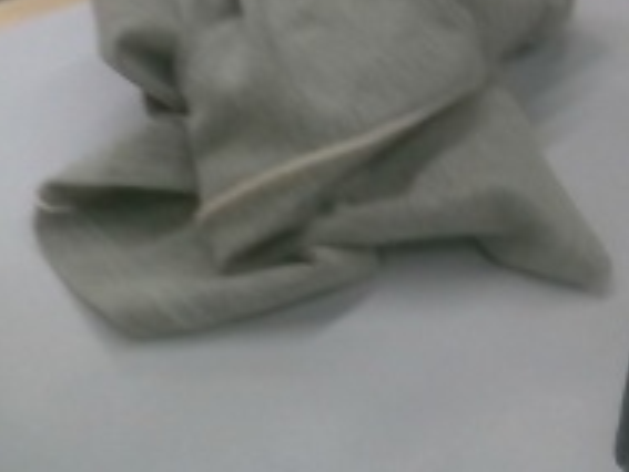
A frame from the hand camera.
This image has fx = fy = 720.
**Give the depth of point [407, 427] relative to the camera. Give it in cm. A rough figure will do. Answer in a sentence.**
From the lens, point [407, 427] is about 18 centimeters away.

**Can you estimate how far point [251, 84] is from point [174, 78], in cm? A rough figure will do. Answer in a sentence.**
Between point [174, 78] and point [251, 84], the distance is 4 centimeters.

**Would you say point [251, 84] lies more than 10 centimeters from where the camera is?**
yes

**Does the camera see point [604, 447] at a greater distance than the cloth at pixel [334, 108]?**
no

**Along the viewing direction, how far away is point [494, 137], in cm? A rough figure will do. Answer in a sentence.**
The z-distance from the camera to point [494, 137] is 23 centimeters.

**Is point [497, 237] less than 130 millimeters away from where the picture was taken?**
no

